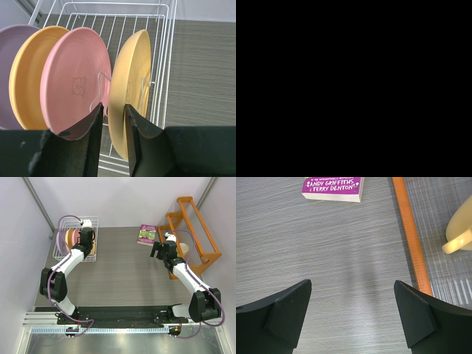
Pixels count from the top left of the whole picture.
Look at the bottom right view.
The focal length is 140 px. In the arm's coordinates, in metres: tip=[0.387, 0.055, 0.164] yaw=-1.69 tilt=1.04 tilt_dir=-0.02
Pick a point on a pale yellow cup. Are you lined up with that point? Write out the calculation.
Pale yellow cup: at (461, 228)
Going straight down, the gripper lands at: (365, 285)
Offset right in the picture ≈ 0.142 m
Offset up in the picture ≈ 0.076 m
Picture right, in the arm's axes = (cos(yaw), sin(yaw)) = (cos(-1.69), sin(-1.69)) = (-0.119, -0.993)
Picture up, in the arm's axes = (-sin(yaw), cos(yaw)) = (0.993, -0.119)
Move = offset right × picture right + offset up × picture up = 0.142 × (-0.119, -0.993) + 0.076 × (0.993, -0.119) = (0.059, -0.150) m
Goal = tip + move = (0.387, 0.055) + (0.059, -0.150) = (0.446, -0.095) m
Length of the move = √(0.059² + (-0.150)²) = 0.161 m
Lined up (within 0.02 m)? 0.161 ≥ 0.02, so no
